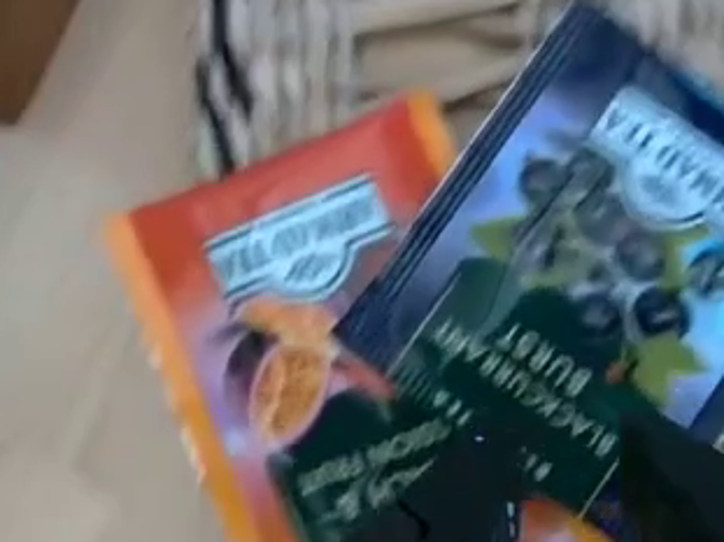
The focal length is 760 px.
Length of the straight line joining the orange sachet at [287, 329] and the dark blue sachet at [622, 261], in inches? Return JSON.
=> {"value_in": 2.4}
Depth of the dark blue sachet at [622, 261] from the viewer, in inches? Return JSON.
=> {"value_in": 5.1}
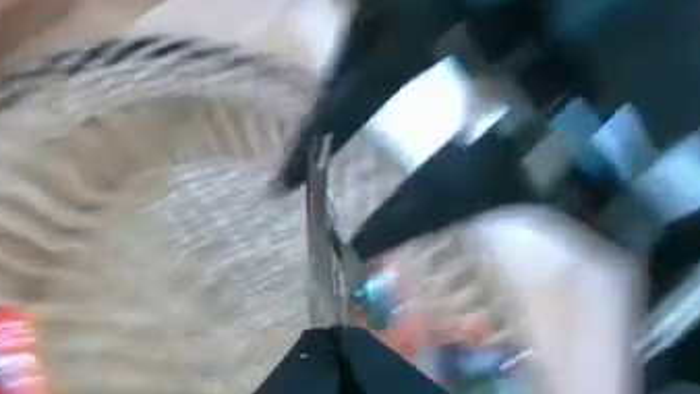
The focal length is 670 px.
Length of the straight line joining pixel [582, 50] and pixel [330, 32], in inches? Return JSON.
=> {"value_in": 9.5}
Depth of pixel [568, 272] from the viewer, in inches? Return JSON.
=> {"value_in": 20.5}
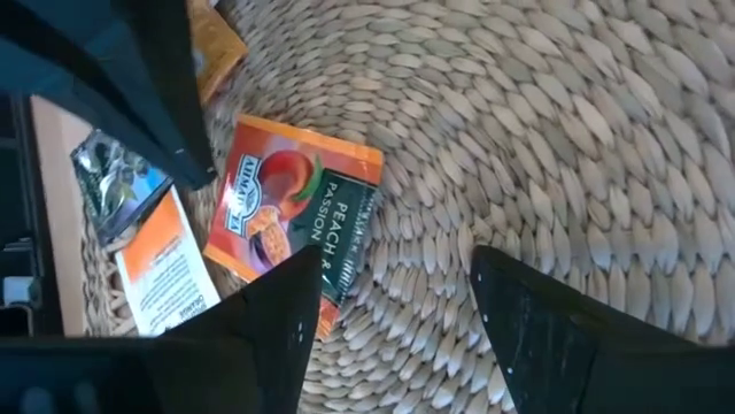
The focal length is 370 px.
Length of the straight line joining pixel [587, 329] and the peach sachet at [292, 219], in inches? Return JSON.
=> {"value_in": 3.9}
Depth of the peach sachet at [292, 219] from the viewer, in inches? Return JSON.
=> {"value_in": 5.3}
